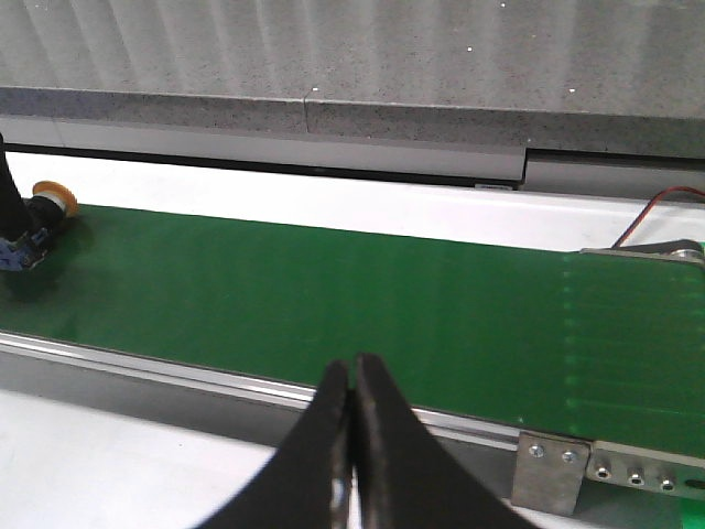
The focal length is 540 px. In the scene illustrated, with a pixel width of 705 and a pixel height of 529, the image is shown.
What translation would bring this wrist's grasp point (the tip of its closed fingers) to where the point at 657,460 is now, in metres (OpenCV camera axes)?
(0.143, 0.067, 0.143)

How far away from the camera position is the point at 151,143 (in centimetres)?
67.4

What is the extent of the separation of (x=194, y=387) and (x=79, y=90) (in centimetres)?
46.4

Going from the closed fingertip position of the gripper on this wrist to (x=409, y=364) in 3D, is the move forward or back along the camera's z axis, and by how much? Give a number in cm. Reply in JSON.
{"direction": "forward", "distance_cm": 20.0}

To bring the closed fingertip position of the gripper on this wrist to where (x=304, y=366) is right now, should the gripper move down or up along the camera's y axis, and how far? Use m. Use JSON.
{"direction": "down", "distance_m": 0.036}

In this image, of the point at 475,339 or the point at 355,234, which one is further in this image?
the point at 355,234

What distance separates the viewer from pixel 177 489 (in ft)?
1.120

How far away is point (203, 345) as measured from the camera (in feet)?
1.124

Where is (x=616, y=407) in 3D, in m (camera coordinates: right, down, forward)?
(0.138, 0.080, 0.283)

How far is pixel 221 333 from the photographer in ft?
1.147

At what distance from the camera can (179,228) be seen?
446mm

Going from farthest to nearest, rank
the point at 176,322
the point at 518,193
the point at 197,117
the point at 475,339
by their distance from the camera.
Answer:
the point at 197,117, the point at 518,193, the point at 176,322, the point at 475,339

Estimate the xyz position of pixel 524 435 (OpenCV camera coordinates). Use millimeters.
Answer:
(90, 94, 278)

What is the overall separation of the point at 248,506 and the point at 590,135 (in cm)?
50.8

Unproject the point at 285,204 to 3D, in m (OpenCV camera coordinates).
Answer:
(-0.068, -0.051, 0.585)

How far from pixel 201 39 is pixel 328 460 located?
779 mm

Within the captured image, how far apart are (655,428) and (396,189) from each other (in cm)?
36.7

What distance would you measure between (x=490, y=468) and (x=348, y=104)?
372 millimetres

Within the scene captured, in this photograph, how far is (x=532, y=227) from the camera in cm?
51.7

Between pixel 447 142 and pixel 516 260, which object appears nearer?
pixel 516 260

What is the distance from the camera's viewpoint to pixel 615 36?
0.635 m

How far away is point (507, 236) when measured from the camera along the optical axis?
0.510 m

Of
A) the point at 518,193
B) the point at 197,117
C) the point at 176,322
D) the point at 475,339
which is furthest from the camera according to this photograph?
the point at 197,117

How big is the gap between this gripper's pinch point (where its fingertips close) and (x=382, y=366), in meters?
0.016

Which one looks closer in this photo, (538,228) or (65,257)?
(65,257)

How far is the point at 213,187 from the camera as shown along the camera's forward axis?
62.4 cm

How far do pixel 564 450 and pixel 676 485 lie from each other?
0.052m
